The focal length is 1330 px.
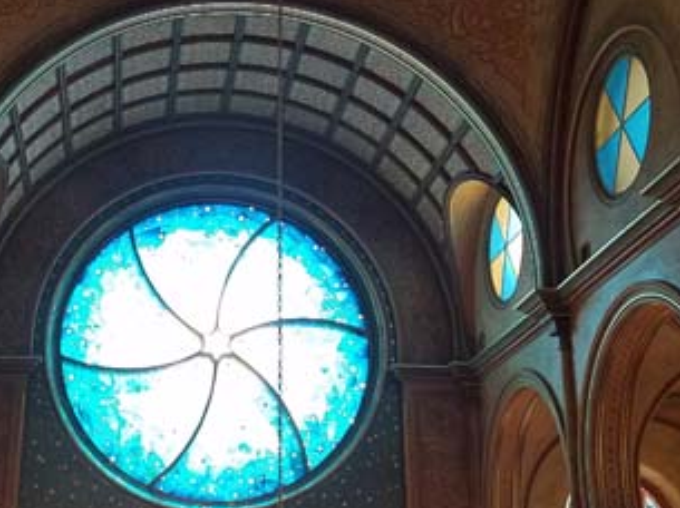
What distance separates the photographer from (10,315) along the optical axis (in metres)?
22.9

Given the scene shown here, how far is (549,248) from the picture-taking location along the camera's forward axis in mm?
18845

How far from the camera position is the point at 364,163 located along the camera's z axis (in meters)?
24.6

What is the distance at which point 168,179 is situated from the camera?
24109 mm

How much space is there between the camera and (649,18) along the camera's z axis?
1618 cm

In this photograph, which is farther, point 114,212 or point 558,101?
point 114,212

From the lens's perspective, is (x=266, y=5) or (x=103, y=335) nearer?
(x=266, y=5)

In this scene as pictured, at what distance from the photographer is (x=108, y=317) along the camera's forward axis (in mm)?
23669

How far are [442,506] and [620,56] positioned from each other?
8996mm

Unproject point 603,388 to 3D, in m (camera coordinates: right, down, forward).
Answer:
(3.40, 1.74, 17.54)

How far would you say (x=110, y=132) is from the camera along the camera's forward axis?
24.0 metres

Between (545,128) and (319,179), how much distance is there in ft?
21.7

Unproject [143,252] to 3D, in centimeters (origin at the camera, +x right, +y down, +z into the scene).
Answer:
(-358, -2, 2408)

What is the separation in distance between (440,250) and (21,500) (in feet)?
28.1

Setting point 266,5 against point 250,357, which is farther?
point 250,357

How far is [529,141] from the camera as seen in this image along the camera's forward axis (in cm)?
1925

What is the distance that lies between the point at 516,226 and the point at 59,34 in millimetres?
7949

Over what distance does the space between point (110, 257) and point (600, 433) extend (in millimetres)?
10192

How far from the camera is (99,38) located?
18.7 m

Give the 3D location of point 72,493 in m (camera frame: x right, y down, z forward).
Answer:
(-4.48, 4.01, 22.17)

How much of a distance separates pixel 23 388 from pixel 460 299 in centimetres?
782
